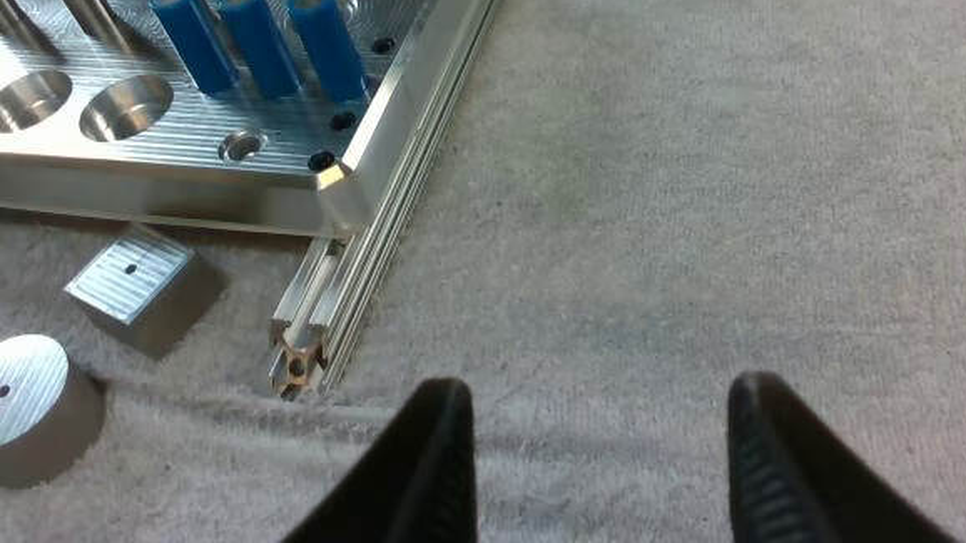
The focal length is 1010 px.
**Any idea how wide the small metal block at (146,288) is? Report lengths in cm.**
I'd estimate 4.7 centimetres.

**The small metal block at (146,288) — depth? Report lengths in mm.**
Maybe 402 millimetres.

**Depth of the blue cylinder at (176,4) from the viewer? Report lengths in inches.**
15.7 inches or so.

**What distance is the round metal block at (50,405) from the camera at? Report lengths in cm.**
About 37.2 centimetres.

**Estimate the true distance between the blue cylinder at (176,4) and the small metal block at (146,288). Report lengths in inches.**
I'd say 4.4 inches.

